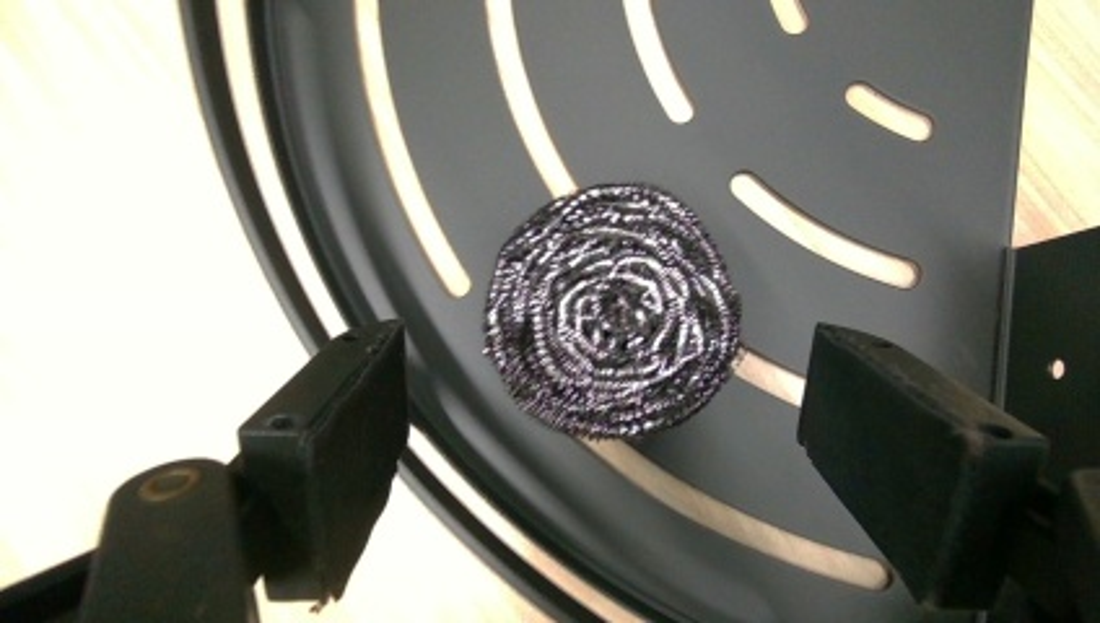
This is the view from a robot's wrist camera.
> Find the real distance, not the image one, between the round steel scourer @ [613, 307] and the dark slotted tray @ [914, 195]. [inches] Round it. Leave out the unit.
4
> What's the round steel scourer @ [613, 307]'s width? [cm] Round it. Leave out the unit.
6
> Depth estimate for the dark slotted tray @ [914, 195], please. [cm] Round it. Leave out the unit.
15
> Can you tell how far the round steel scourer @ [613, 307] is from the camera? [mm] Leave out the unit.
121
